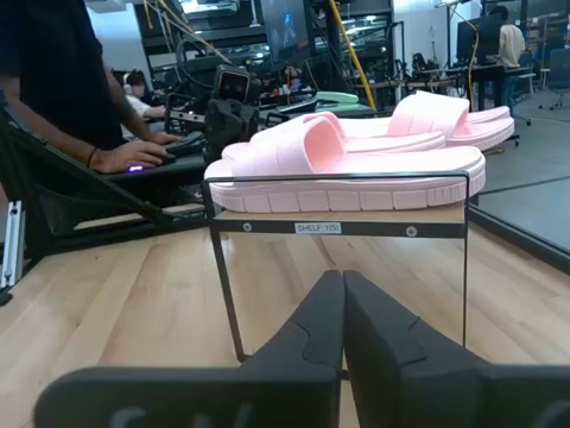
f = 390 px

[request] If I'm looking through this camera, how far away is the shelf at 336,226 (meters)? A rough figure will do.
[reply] 0.29
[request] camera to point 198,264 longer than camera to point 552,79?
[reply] No
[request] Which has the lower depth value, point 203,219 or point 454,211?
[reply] point 454,211
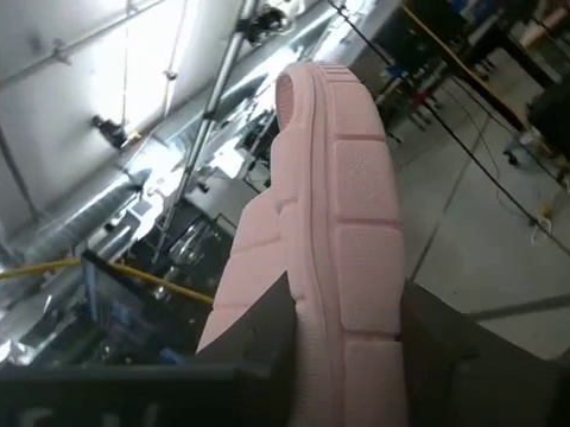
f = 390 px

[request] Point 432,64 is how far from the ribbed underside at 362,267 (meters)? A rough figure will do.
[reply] 3.03
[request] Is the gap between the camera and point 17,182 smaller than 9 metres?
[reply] Yes
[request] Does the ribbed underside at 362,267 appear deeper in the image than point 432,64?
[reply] No
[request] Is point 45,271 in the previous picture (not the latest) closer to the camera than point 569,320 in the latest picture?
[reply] Yes
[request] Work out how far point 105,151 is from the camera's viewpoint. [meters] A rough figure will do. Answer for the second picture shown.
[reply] 4.53
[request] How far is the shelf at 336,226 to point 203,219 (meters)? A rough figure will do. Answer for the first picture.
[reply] 0.52
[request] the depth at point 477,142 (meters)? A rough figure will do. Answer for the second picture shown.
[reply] 4.00
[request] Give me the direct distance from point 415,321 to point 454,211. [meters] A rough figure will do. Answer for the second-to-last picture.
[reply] 0.20
